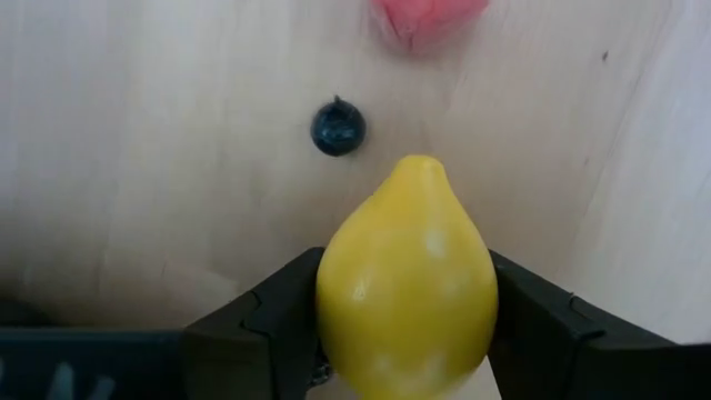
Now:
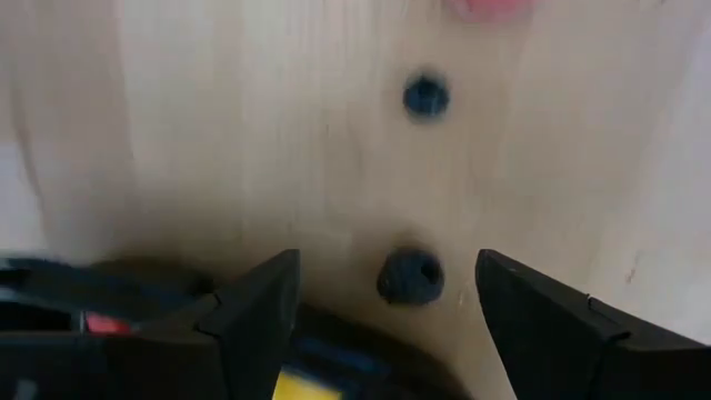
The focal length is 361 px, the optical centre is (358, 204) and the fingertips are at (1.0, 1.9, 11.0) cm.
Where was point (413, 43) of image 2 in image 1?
[334, 70]
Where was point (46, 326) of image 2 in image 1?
out of view
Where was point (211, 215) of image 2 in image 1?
[68, 239]
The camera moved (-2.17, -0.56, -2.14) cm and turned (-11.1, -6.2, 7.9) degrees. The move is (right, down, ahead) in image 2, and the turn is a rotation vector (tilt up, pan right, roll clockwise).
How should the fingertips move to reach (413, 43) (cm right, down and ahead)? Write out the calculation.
Match in image 1: (334, 70)
Lens distortion: small
With the camera's turn undone = (334, 70) rotated by (11.1, 6.2, -7.9) degrees = (348, -13)
Shift in x = 348 − 413 = -65 px
Pixels from centre = 348 − 358 = -10 px
Depth = (focal length × move right − pixels from centre × move ahead) / shift = (361 × (-2.17) − (-10) × (-2.14)) / (-65) = (-783.37 − 21.4) / (-65) = -804.77 / (-65) = 12.4 cm
Right of the camera = (x − centre x) × depth / focal length = (413 − 358) × 12.4 / 361 = 1.9 cm
Down from the camera = (y − centre y) × depth / focal length = (43 − 204) × 12.4 / 361 = -5.5 cm
From the fingertips = (right, down, depth) − fingertips = (1.9, -5.5, 12.4) − (1.0, 1.9, 11.0) = (0.9, -7.4, 1.4) cm
Would closing now pinch that exact spot? no
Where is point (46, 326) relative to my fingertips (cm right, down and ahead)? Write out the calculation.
Match in image 1: out of view, so can't triangulate
Depth by eye ≈ 12.6 cm
Right of the camera ≈ -11.1 cm
Down from the camera ≈ 4.3 cm
From the fingertips = (right, down, depth) − fingertips = (-11.1, 4.3, 12.6) − (1.0, 1.9, 11.0) = (-12.1, 2.4, 1.6) cm
Would closing now pinch that exact spot? no
